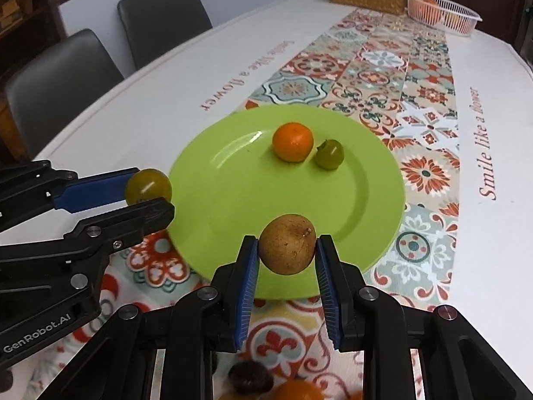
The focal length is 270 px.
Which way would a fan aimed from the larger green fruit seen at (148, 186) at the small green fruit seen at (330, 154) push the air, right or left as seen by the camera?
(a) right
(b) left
a
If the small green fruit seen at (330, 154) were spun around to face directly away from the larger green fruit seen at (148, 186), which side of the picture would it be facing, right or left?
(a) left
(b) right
b
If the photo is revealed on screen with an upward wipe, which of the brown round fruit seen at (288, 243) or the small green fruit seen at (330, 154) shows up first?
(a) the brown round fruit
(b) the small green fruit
a
